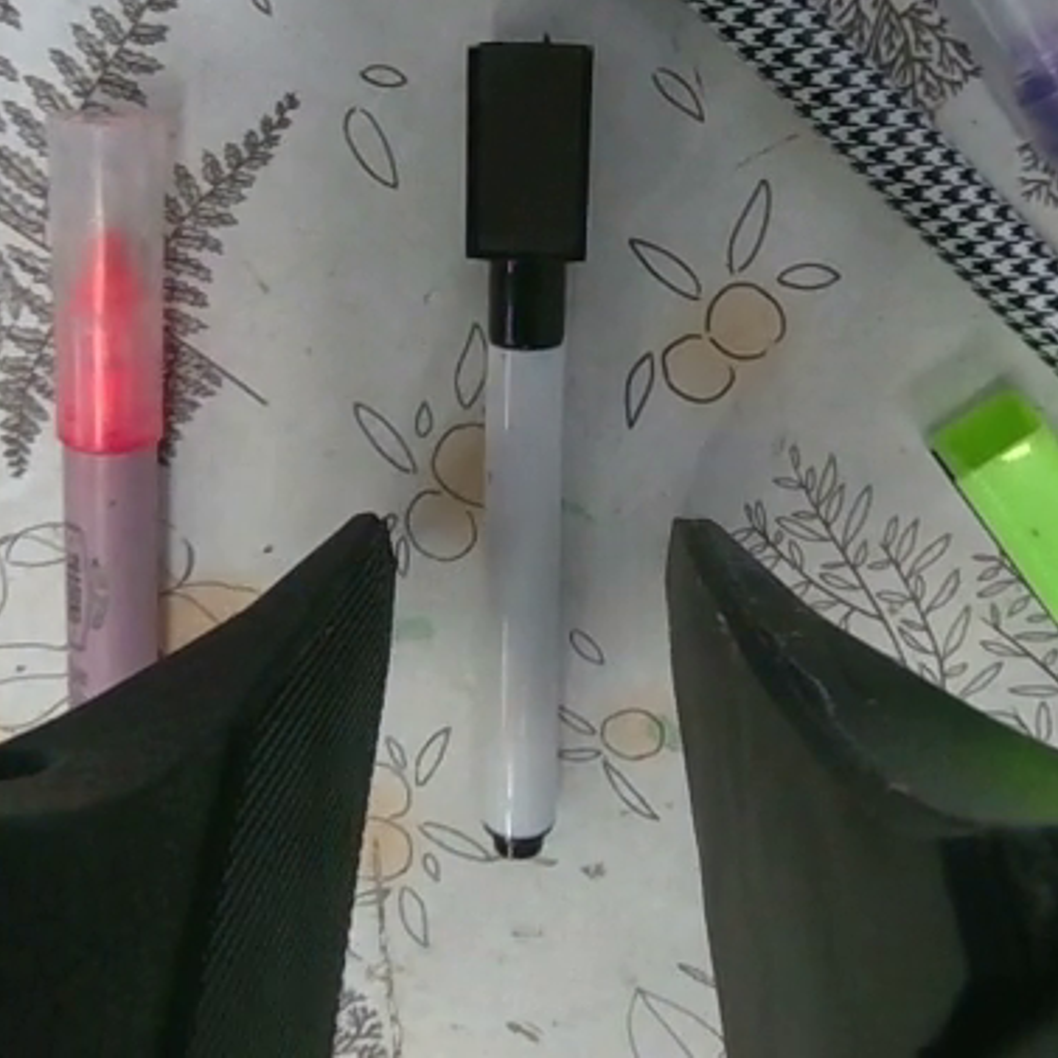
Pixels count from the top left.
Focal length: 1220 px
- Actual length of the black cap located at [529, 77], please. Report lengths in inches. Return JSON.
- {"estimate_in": 1.3}
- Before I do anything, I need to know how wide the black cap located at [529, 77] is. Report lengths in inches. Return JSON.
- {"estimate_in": 0.5}
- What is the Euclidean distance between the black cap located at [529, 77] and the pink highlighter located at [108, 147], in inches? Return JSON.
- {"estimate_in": 1.9}
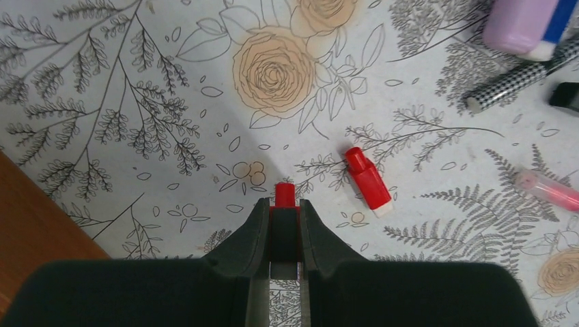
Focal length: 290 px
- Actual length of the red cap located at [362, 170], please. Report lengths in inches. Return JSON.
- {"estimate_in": 1.4}
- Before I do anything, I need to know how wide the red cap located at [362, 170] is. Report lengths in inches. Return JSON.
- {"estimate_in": 0.5}
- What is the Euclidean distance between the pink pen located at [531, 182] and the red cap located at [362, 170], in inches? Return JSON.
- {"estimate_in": 3.9}
